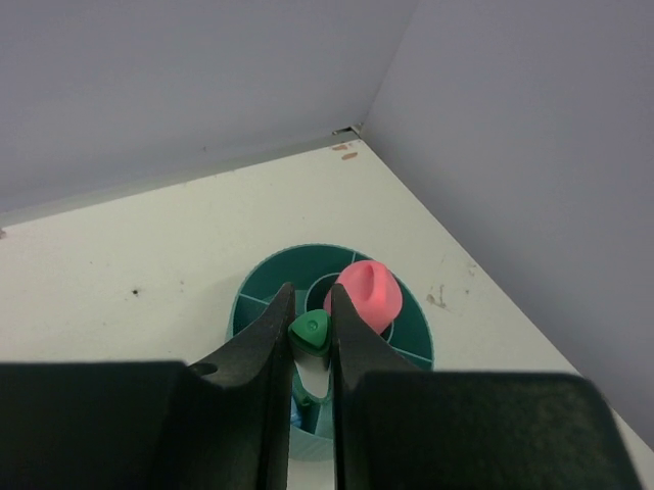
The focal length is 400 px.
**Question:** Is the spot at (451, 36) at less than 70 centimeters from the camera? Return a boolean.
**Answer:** true

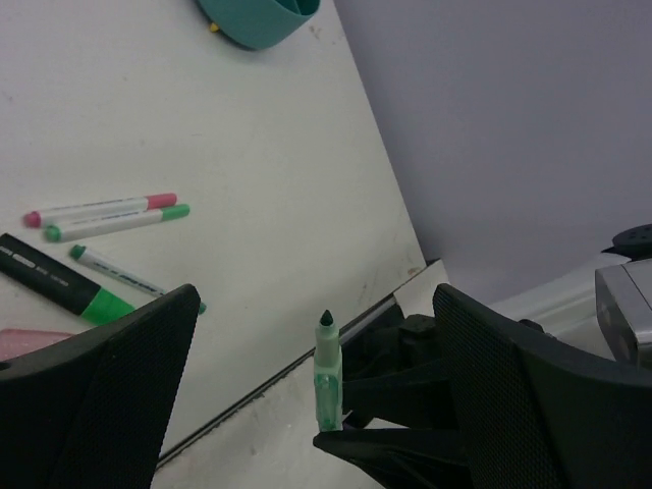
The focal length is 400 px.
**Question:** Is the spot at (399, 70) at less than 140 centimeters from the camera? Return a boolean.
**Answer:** true

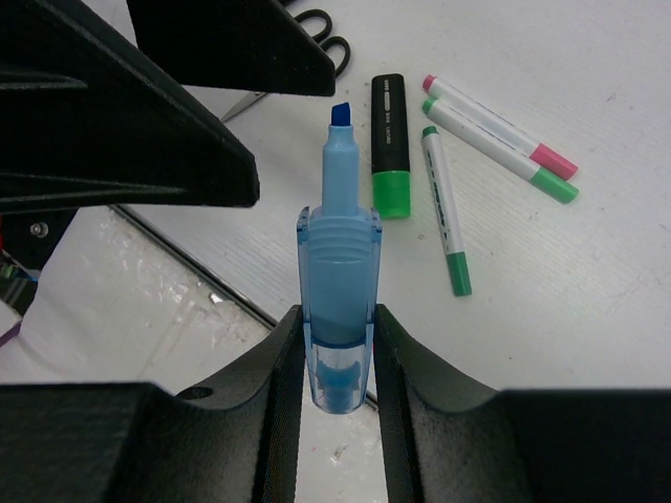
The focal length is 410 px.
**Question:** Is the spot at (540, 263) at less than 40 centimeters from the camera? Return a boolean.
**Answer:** true

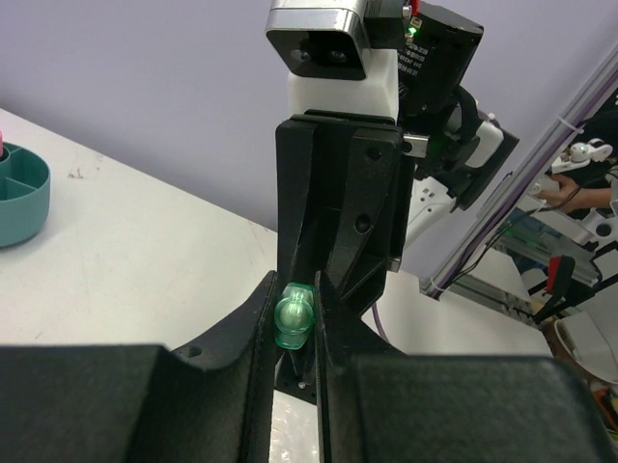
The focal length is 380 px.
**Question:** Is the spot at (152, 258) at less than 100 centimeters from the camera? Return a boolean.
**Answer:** true

